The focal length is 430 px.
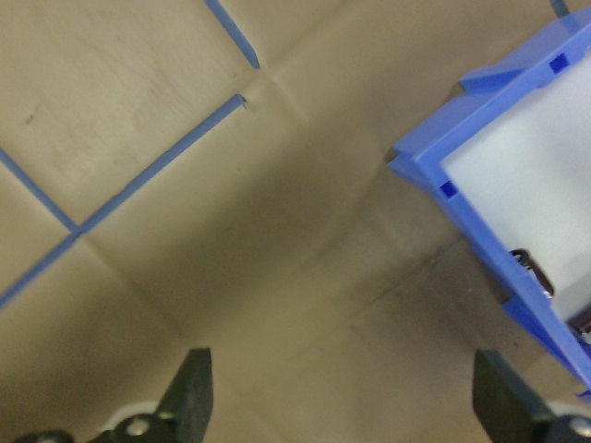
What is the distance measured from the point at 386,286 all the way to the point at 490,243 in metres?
0.170

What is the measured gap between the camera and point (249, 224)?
41.6 cm

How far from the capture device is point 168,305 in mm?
436

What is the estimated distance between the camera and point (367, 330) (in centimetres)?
44.5

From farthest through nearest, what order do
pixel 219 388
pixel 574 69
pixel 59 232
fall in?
pixel 219 388, pixel 59 232, pixel 574 69

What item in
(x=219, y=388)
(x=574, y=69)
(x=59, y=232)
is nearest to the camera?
(x=574, y=69)

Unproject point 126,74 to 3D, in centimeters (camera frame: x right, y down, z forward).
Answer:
(-15.5, -13.2, 38.1)

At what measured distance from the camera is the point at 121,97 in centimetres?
38.6

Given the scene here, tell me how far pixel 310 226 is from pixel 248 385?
188mm

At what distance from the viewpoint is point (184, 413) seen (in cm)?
11.2

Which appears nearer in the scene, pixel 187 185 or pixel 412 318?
pixel 187 185

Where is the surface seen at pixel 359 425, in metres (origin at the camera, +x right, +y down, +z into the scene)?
(0.066, 0.225, 0.471)

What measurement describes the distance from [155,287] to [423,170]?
0.295 m

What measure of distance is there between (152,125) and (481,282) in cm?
35.5

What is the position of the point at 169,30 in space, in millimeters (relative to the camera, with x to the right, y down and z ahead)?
(-114, -167, 373)

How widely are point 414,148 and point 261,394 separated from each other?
0.304 metres

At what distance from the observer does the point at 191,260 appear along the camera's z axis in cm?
42.5

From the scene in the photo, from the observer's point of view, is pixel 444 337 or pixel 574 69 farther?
pixel 444 337

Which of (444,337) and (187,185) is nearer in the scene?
(187,185)

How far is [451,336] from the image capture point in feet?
1.464

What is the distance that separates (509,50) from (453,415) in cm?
37.7

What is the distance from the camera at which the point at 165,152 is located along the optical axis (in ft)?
1.307

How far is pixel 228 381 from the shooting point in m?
0.458
